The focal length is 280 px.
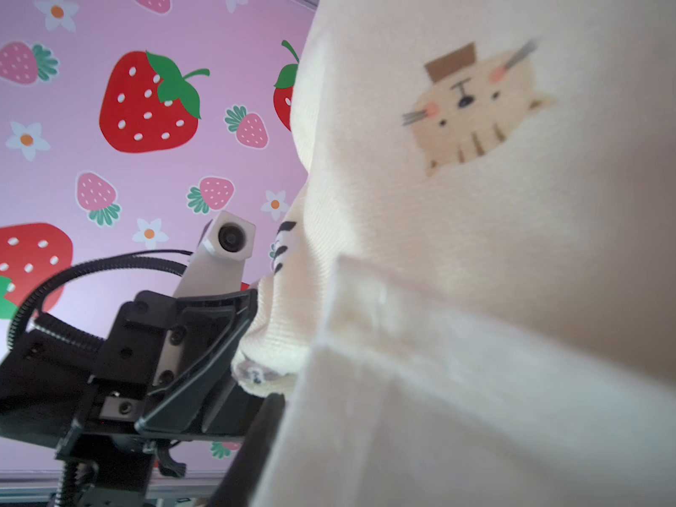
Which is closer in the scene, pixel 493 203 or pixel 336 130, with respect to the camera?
pixel 493 203

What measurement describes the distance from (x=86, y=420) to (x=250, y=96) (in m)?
0.621

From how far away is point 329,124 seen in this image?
0.100 metres

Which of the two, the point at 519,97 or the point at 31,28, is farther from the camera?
the point at 31,28

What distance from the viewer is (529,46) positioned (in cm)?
7.2

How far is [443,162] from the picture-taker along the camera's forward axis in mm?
77

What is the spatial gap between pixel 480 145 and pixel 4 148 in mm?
743

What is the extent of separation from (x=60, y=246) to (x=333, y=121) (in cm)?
65.9

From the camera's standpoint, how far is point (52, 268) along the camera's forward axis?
49.4cm

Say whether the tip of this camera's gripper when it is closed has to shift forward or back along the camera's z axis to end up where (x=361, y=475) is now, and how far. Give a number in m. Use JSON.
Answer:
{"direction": "back", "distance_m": 0.037}

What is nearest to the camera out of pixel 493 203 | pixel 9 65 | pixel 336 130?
pixel 493 203

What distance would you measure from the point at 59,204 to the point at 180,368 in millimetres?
581

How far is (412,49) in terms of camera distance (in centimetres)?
9.3

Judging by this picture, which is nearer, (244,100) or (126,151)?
(126,151)

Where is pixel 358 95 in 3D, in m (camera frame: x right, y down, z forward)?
(0.006, -0.050, 0.097)

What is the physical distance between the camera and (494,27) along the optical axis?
7.9cm

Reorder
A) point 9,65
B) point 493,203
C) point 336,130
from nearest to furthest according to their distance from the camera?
point 493,203 → point 336,130 → point 9,65

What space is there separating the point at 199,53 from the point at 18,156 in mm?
375

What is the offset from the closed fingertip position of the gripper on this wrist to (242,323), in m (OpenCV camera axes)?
(-0.033, -0.023, 0.021)

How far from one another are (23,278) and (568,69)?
2.481 feet

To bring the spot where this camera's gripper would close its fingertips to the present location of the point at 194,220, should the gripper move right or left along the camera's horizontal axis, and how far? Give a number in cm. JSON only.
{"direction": "left", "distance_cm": 30.4}

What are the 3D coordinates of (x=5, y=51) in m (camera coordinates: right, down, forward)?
(-0.575, -0.326, 0.441)

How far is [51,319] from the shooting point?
0.149 meters

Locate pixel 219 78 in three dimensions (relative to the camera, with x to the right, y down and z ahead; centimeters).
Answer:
(-25.2, -34.5, 57.9)

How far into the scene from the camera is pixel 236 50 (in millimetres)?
586

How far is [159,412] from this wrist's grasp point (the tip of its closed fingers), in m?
0.086

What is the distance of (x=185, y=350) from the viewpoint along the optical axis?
0.143 m
